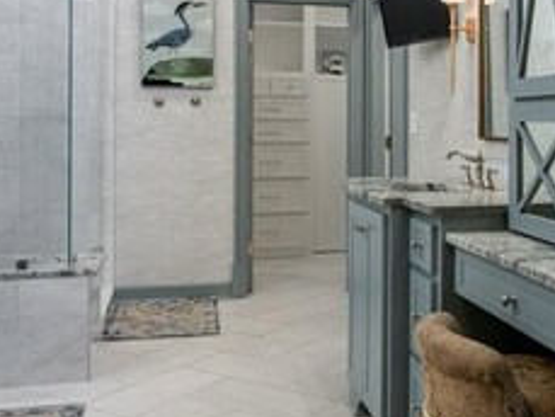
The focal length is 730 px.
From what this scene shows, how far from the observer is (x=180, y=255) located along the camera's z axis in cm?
560

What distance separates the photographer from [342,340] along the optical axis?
4455 mm

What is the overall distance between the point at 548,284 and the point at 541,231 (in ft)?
1.70

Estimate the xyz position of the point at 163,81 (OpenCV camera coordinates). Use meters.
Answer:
(-0.81, -0.95, 5.45)

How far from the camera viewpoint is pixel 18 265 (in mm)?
3985

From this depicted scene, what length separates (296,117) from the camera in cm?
742

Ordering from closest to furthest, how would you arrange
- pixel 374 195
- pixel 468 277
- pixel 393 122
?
pixel 468 277 < pixel 374 195 < pixel 393 122

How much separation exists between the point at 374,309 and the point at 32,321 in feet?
5.98

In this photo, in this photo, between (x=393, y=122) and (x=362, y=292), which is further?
(x=393, y=122)

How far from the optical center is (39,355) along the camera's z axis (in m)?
3.80

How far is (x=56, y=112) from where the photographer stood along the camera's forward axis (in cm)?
446

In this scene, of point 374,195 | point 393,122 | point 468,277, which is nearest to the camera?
point 468,277

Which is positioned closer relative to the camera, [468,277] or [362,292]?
[468,277]

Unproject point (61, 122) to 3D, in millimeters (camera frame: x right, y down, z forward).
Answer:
(-1245, -523, 4456)

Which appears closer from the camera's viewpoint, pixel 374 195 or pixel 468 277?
pixel 468 277

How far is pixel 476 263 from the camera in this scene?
2217mm

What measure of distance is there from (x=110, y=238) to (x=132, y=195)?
347 mm

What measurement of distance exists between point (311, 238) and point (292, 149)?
95cm

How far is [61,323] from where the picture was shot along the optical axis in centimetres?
381

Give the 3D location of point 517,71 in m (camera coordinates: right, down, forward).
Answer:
(0.82, -0.47, 2.36)

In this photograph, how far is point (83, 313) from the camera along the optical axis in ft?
12.5

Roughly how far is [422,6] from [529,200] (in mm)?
1980

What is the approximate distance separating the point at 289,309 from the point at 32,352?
6.39 ft
